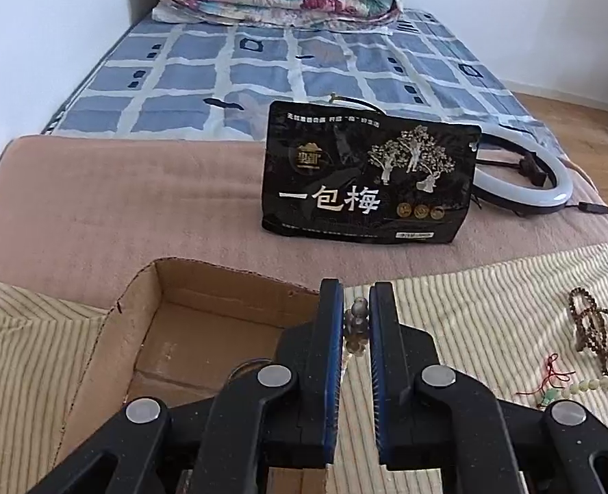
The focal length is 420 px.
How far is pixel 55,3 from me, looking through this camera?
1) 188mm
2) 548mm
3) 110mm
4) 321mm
2)
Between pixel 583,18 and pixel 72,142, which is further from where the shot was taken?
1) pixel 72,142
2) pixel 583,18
2)
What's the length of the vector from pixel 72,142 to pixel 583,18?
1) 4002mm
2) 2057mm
2)
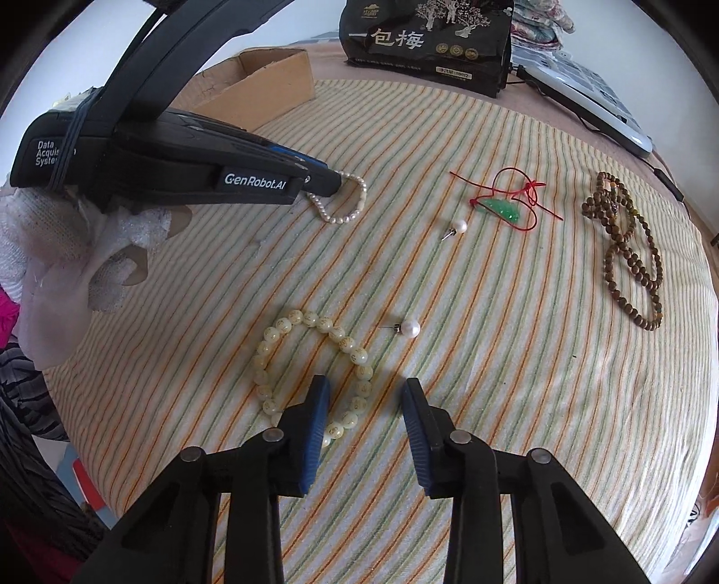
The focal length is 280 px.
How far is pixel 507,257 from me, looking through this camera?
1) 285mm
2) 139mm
2)
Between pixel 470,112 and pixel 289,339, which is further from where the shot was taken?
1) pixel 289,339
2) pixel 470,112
2)
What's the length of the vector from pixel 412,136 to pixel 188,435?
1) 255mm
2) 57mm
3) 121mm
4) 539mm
1)
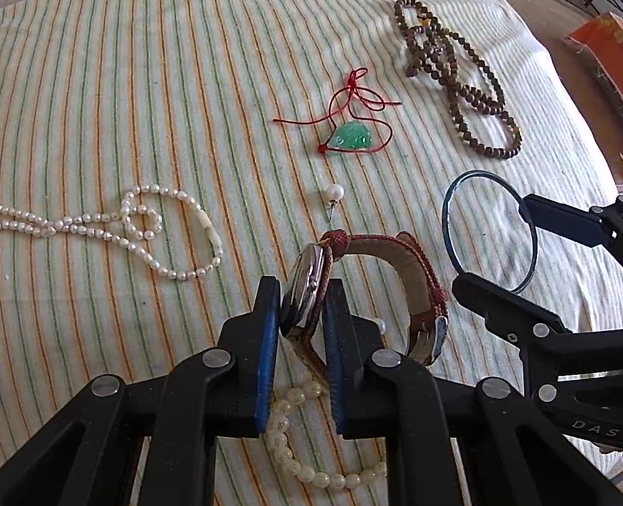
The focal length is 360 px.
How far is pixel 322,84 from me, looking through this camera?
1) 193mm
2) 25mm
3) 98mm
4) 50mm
1)
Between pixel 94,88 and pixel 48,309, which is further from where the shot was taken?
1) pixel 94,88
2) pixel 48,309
1)
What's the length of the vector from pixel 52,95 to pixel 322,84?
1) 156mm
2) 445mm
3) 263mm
1)
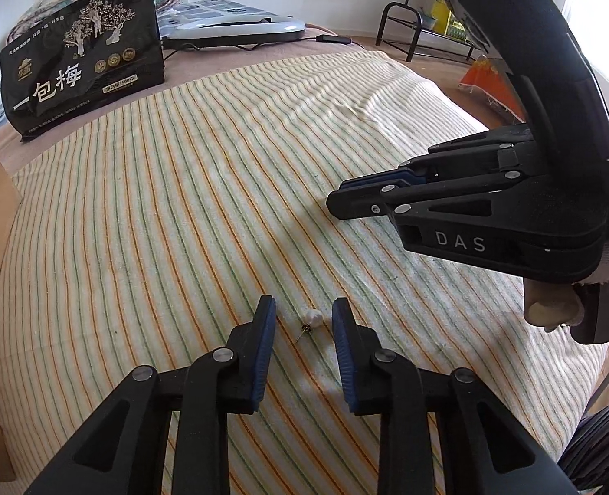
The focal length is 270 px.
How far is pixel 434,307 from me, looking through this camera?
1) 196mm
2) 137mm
2)
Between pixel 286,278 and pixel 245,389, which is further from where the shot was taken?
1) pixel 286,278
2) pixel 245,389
1)
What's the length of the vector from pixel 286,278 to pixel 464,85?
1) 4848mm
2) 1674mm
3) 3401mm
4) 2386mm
2)
